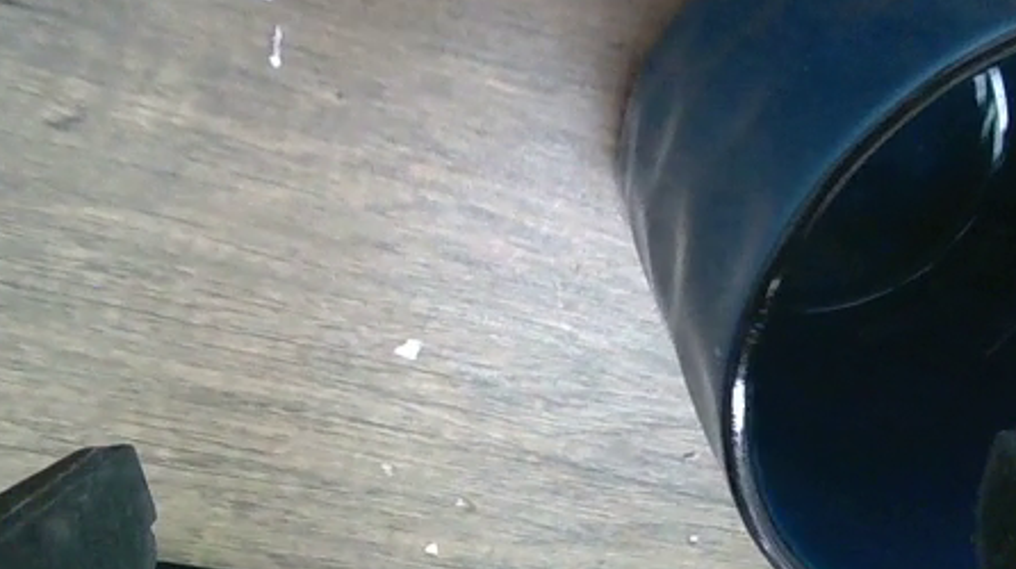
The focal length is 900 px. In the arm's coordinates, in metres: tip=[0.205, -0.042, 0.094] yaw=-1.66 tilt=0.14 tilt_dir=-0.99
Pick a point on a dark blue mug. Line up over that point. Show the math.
Dark blue mug: pixel (951, 190)
Spot straight below the gripper: (513, 192)
Error right in the picture: about 0.089 m
Error up in the picture: about -0.002 m
Picture right, in the arm's axes = (cos(yaw), sin(yaw)) = (cos(-1.66), sin(-1.66)) = (-0.089, -0.996)
Picture up, in the arm's axes = (-sin(yaw), cos(yaw)) = (0.996, -0.089)
Move = error right * picture right + error up * picture up = 0.089 * (-0.089, -0.996) + (-0.002) * (0.996, -0.089) = (-0.010, -0.088) m
Goal = tip + move = (0.205, -0.042) + (-0.010, -0.088) = (0.195, -0.130) m
Distance to move = sqrt((-0.010)^2 + (-0.088)^2) = 0.089 m
Lined up before moving (within 0.02 m)? 0.089 >= 0.02, so no
